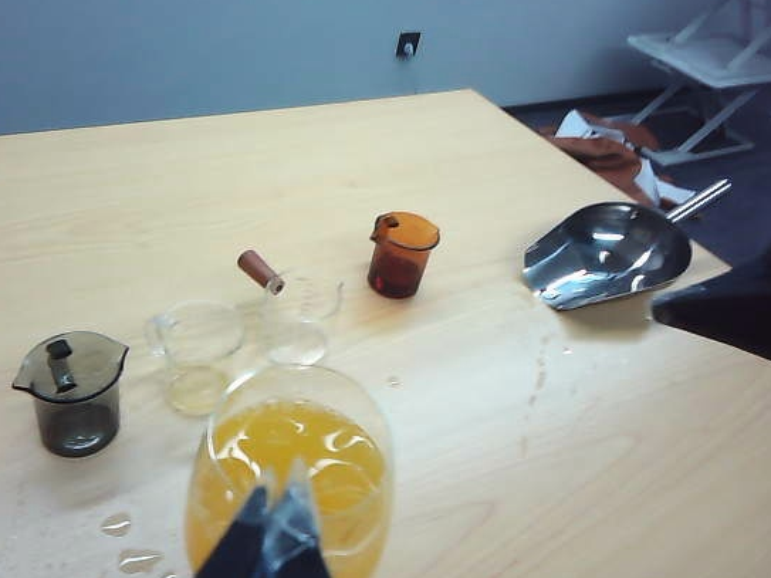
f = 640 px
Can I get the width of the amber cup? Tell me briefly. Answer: Looks like 0.049 m.
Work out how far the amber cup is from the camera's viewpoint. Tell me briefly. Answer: That's 0.562 m.
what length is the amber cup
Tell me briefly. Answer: close to 0.081 m
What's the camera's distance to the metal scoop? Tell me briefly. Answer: Close to 0.685 m.
